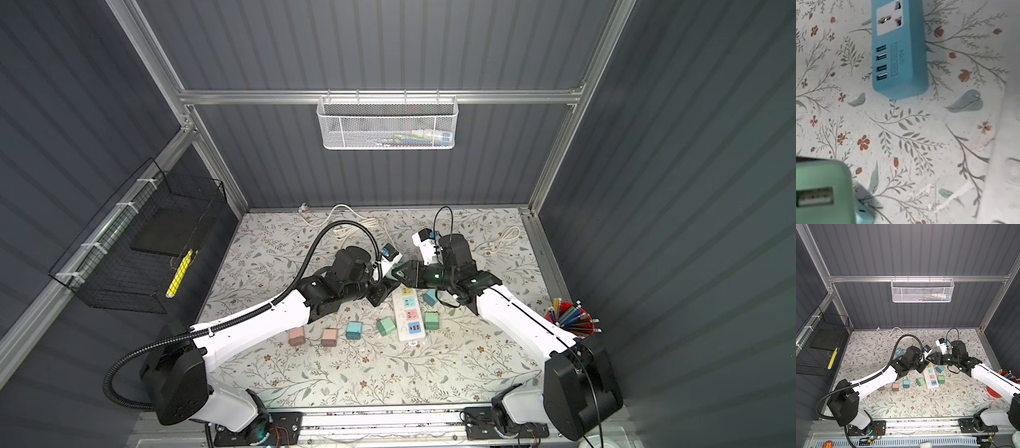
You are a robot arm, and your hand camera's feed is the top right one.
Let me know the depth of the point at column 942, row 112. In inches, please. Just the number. 12.6
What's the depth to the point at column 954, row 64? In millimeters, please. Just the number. 325
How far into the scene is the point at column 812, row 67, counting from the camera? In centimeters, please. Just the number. 43.8
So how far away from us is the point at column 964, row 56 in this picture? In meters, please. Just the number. 0.321
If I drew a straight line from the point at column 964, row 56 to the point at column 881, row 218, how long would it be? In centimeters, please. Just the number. 17.1
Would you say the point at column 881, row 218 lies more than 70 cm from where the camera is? No.
